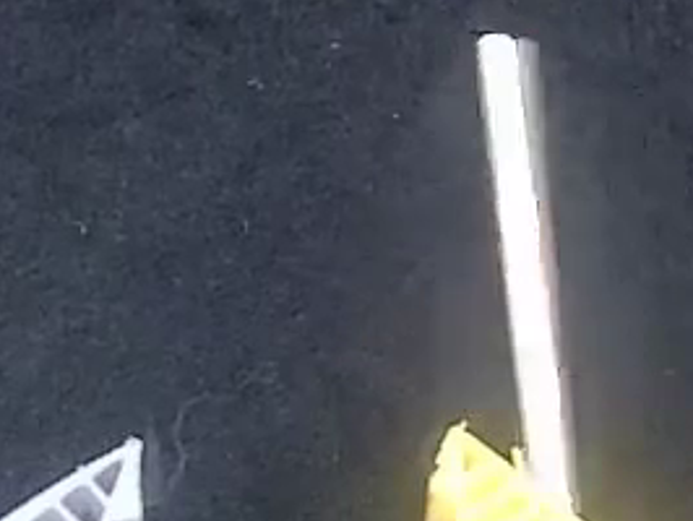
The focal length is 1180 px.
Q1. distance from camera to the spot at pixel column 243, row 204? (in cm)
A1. 17.8

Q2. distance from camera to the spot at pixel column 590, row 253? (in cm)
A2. 19.8

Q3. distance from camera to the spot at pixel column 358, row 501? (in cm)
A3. 17.5

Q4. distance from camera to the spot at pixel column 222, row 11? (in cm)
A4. 18.2

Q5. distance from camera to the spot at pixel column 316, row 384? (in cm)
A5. 17.6

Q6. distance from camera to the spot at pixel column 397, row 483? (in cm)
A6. 17.8

